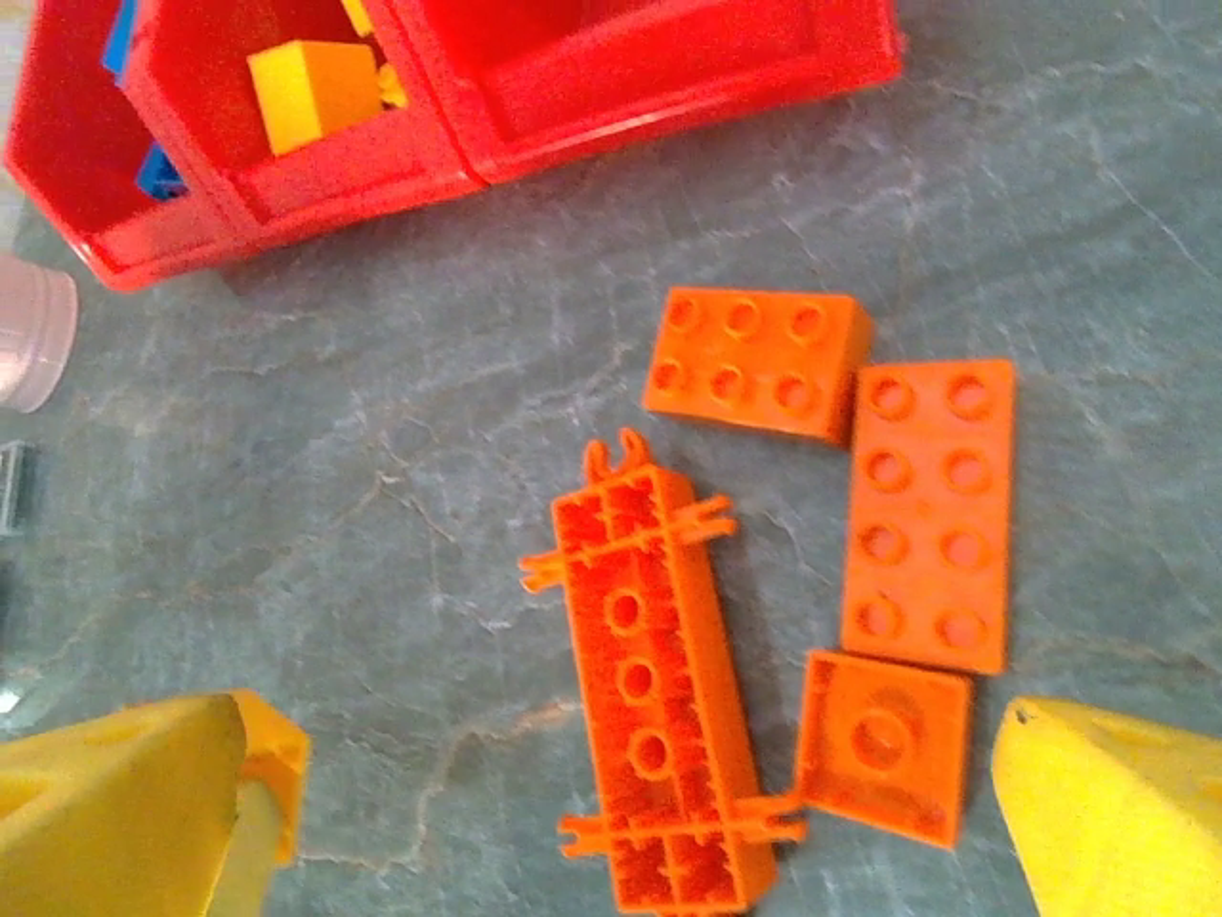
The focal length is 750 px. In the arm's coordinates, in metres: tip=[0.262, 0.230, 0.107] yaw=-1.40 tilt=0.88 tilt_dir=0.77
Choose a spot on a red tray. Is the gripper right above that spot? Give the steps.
Red tray: at (631, 77)
Where the gripper would land: (839, 690)
Offset right in the image ~ -0.030 m
Offset up in the image ~ 0.145 m
Image right, in the arm's axes = (cos(yaw), sin(yaw)) = (cos(-1.40), sin(-1.40)) = (0.170, -0.985)
Image up, in the arm's axes = (-sin(yaw), cos(yaw)) = (0.985, 0.170)
Move = offset right * image right + offset up * image up = -0.030 * (0.170, -0.985) + 0.145 * (0.985, 0.170) = (0.138, 0.054) m
New position = tip + move = (0.262, 0.230) + (0.138, 0.054) = (0.400, 0.284) m
Distance to move = sqrt(0.138**2 + 0.054**2) = 0.148 m
Lined up (within 0.02 m)? 0.148 >= 0.02, so no
